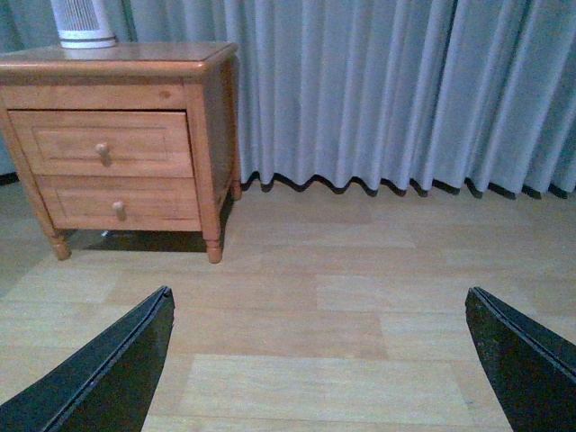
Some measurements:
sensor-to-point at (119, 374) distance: 73 mm
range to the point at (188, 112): 750 mm
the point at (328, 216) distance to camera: 1202 mm
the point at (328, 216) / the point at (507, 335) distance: 1122 mm
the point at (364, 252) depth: 1037 mm
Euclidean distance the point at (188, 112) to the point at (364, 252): 608 mm
